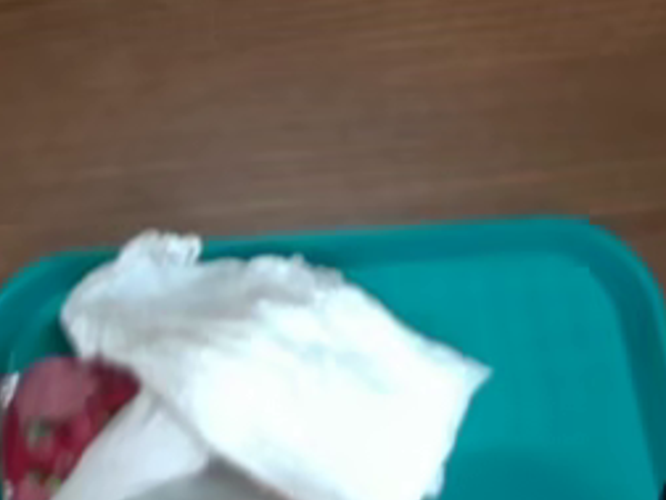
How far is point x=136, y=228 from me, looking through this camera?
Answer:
Looks like 0.38m.
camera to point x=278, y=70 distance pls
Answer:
About 0.41m.
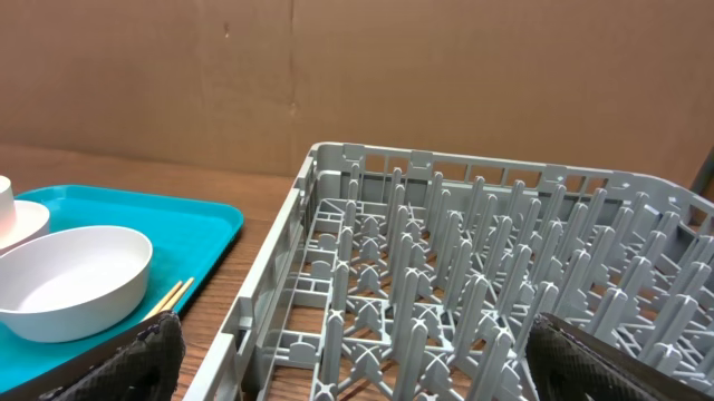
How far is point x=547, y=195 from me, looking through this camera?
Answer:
Looks like 0.51m.
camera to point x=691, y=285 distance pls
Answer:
About 0.37m.
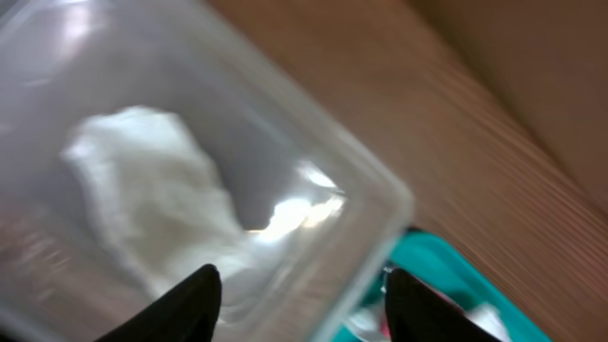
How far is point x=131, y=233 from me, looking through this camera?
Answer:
Looks like 0.23m.
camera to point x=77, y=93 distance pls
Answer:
About 0.25m.
